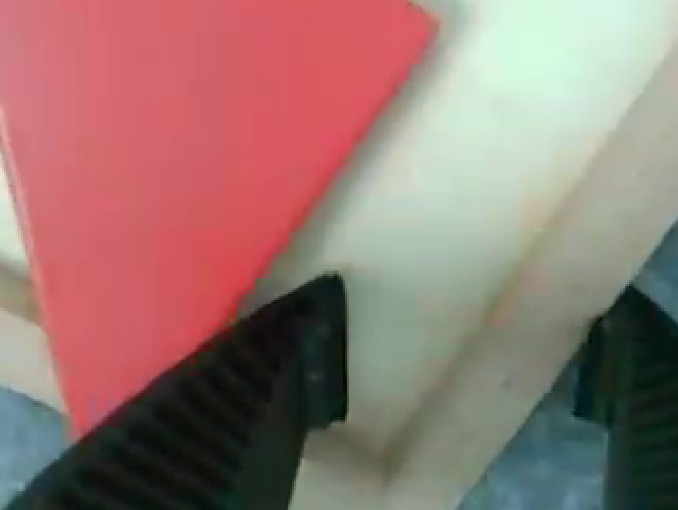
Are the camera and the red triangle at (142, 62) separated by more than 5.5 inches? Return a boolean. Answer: False
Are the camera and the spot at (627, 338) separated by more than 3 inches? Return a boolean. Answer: True
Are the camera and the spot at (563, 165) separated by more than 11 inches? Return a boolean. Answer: False
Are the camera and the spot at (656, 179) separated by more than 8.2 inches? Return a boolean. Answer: False
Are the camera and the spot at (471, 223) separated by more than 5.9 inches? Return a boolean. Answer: False
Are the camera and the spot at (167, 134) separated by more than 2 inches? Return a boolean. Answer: True
